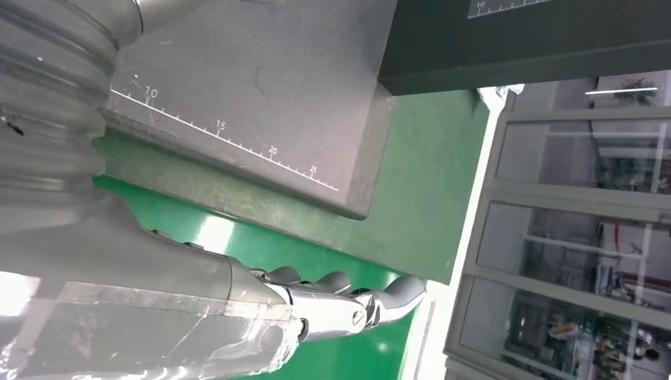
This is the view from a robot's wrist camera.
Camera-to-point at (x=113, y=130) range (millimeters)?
~217 millimetres.
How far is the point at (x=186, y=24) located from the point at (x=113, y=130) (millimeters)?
~82 millimetres.
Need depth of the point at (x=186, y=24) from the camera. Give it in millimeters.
~212 millimetres.
